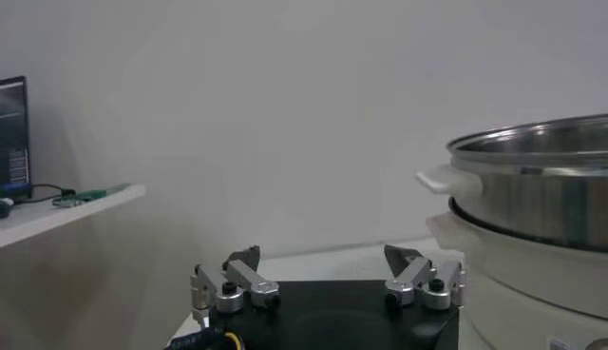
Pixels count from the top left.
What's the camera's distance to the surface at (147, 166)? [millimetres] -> 696
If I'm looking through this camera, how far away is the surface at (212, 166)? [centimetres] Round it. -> 68
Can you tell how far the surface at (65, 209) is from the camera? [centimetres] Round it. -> 43
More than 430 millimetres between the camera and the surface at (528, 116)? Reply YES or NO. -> YES
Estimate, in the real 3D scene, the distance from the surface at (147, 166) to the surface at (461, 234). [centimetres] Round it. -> 64
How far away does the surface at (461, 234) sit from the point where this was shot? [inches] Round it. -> 13
